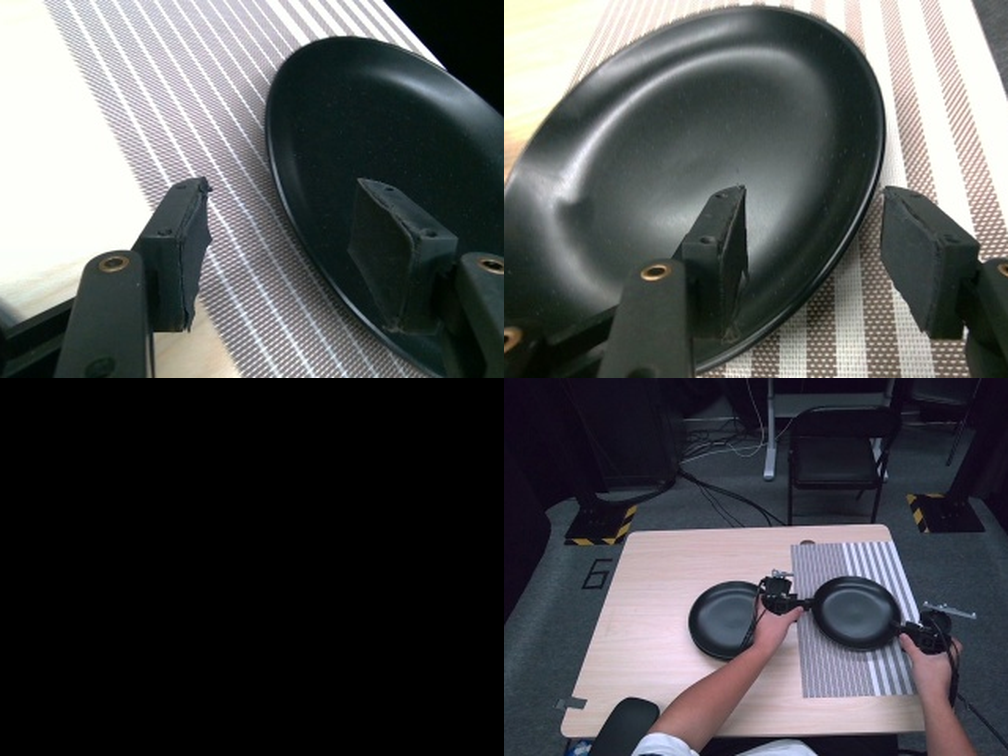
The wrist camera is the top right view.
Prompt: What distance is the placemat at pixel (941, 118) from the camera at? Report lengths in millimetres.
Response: 157mm

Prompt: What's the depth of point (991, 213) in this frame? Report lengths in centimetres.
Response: 12.9cm

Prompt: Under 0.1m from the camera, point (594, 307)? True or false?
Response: False

